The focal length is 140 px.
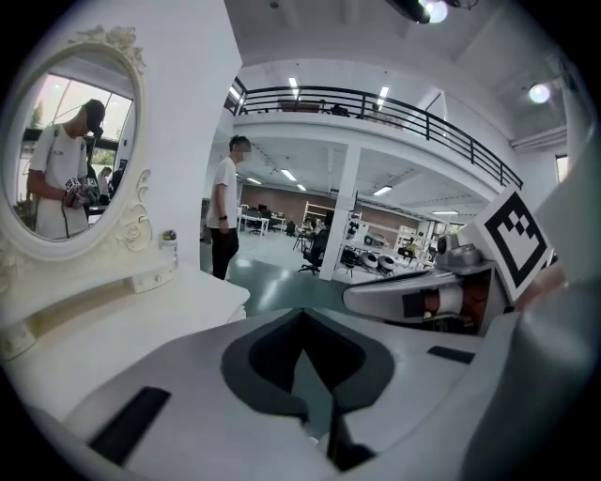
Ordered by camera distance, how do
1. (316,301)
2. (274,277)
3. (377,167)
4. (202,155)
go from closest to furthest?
(202,155), (316,301), (274,277), (377,167)

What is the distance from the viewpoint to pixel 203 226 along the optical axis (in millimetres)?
3535

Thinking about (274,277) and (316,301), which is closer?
(316,301)

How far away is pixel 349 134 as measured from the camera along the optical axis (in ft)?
6.40

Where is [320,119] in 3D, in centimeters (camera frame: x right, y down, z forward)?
(32.9, -200.2, 190.4)

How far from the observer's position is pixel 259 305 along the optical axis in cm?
156.7

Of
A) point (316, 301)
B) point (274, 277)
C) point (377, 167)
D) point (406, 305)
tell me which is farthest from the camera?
point (377, 167)

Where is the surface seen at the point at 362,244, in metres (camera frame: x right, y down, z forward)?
(1.138, 0.069, 2.510)

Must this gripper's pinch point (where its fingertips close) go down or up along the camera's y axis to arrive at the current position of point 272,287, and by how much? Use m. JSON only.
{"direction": "down", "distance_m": 0.646}

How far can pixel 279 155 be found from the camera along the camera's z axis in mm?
3645

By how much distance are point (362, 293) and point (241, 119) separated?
3.40 meters

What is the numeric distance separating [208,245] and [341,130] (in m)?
3.76

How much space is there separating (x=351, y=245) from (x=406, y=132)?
7.225 feet

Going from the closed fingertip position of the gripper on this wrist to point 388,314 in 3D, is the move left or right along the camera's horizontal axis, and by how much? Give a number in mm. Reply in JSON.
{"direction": "right", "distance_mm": 63}

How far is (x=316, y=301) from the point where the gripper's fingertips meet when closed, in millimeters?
1943

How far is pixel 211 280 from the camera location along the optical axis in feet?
1.72

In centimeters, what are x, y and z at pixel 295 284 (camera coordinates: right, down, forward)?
(-8.8, 70.6, 225.5)

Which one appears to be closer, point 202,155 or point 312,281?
point 202,155

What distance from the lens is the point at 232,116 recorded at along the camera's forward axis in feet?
6.97

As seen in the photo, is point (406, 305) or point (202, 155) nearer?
point (406, 305)

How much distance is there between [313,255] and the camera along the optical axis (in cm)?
300.9

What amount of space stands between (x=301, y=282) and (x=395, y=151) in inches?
107.88

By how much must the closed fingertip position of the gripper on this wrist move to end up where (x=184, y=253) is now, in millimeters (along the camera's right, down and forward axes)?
(-583, 7, 476)

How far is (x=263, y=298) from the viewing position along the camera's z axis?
173.1cm

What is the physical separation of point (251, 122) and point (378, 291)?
3220mm

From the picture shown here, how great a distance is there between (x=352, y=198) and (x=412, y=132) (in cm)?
191.4

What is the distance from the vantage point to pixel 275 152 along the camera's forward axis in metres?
3.49
